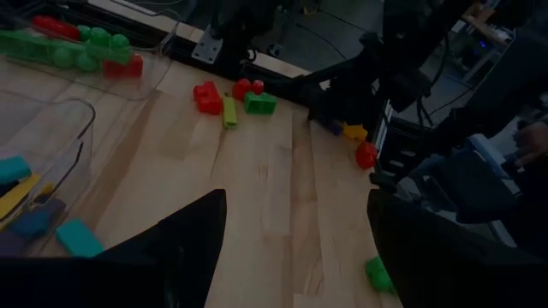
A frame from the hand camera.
**Is the red block located at [206, 94] narrow enough to grasp if the fingers open to 2 cm?**
no

**The small yellow block located at [354, 132] stays put; if you carried the chunky green block located at [259, 103] there, would you move it right or left across the image?**
right

**which way does the red block located at [206, 94] need to move to get to the small yellow block located at [354, 132]? left or right?**
right

